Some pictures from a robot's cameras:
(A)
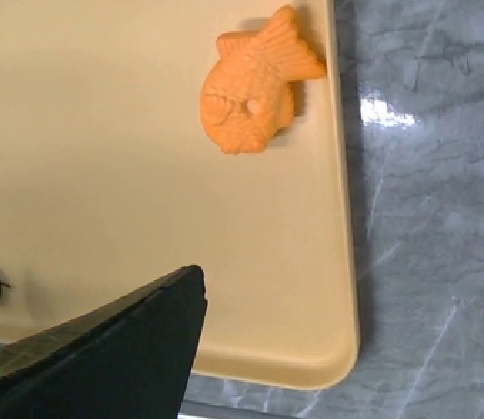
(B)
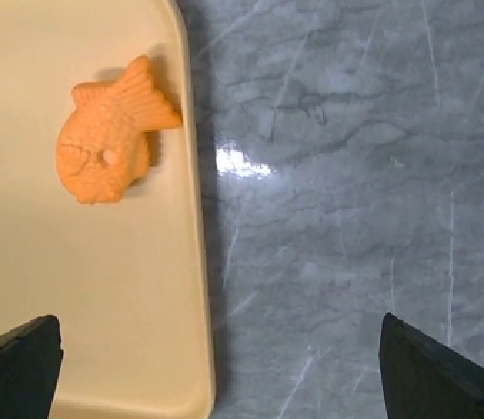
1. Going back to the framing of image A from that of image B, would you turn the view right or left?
left
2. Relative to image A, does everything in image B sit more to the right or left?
left
